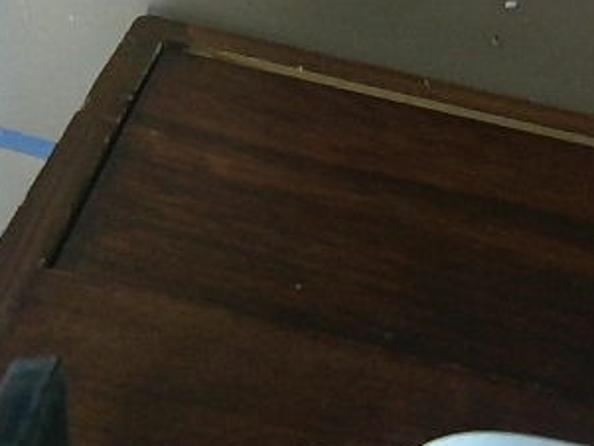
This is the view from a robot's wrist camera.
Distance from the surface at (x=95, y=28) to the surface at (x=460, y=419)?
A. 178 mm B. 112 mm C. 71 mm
A

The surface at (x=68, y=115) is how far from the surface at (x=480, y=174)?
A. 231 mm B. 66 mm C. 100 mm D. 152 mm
D

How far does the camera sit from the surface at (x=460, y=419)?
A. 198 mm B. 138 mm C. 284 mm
A

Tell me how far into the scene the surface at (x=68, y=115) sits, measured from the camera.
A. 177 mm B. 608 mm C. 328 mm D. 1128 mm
C

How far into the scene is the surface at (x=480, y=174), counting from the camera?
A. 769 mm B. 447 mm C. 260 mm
C

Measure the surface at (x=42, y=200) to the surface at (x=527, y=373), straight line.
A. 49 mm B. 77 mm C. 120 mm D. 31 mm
C

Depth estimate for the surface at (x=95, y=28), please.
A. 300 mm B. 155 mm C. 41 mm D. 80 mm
A

